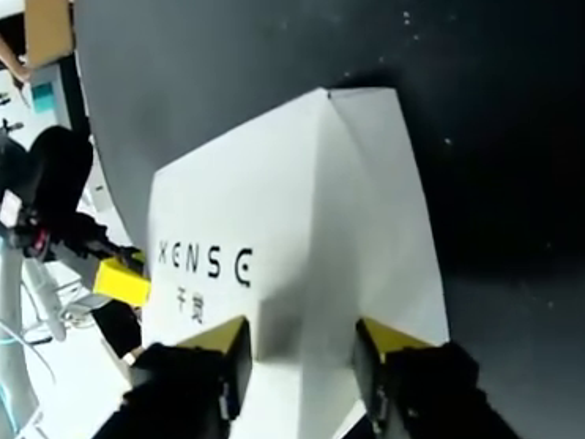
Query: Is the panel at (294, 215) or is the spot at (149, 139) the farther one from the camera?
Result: My answer is the spot at (149, 139).
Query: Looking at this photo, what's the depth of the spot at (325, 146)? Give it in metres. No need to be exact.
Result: It's about 0.10 metres away.
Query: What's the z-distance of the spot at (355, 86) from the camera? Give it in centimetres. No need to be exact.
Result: 14 centimetres.
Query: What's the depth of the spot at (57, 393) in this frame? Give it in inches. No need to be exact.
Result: 93 inches from the camera.
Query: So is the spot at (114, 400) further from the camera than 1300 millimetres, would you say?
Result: yes
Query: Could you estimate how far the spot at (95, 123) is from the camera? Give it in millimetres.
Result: 609 millimetres or so.
